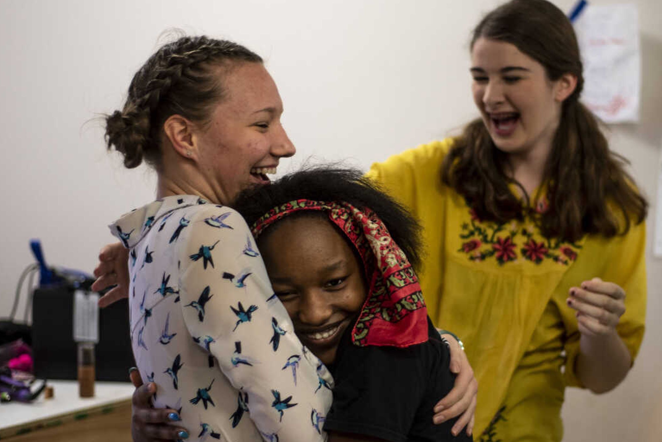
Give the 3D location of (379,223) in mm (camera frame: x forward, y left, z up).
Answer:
(1053, -61, -3)

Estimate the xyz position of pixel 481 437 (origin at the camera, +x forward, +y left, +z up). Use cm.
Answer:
(157, -29, -41)

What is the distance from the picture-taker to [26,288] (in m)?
3.06

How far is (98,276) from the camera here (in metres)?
1.39

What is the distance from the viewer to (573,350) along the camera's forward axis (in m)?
1.67

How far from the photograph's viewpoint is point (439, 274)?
67.5 inches

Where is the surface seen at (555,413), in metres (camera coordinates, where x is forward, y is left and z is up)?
(1.64, -0.45, -0.38)

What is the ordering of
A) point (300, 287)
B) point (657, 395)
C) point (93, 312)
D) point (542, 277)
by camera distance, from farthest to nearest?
point (93, 312)
point (542, 277)
point (300, 287)
point (657, 395)

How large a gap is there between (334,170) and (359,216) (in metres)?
0.13

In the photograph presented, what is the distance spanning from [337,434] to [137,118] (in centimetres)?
51

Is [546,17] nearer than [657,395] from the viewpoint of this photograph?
No

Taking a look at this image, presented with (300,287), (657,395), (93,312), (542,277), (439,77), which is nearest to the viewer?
(657,395)

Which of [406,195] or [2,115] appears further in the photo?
[2,115]

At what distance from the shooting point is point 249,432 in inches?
37.4

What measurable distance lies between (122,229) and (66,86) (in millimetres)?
2167

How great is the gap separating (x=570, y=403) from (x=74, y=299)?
1.50 m

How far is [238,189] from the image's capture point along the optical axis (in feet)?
3.79

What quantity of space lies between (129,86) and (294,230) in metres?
0.35

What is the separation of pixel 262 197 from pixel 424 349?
0.93 ft

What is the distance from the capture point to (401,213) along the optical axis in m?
1.18

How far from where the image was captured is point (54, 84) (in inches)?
121

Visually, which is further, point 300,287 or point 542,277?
point 542,277

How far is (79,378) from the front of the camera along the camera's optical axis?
2.12 m
